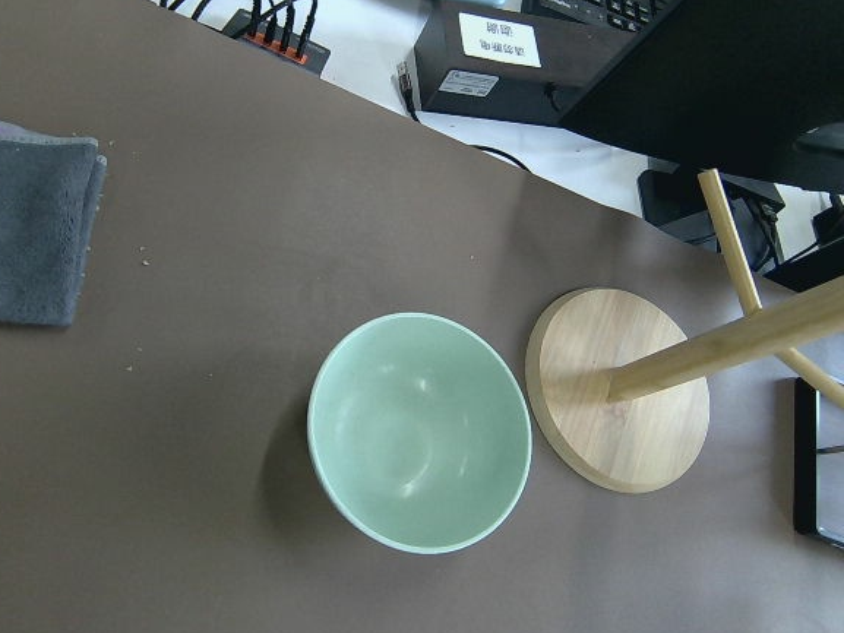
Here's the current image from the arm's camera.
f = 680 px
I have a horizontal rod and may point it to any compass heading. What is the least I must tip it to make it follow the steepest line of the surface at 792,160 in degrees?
approximately 89 deg
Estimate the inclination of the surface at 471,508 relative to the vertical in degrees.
approximately 32 deg
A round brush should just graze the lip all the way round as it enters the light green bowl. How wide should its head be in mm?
approximately 124mm
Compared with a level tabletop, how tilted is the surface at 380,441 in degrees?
approximately 4 deg
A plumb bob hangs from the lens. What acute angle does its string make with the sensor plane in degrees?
approximately 61 deg
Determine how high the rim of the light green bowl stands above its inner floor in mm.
approximately 45mm
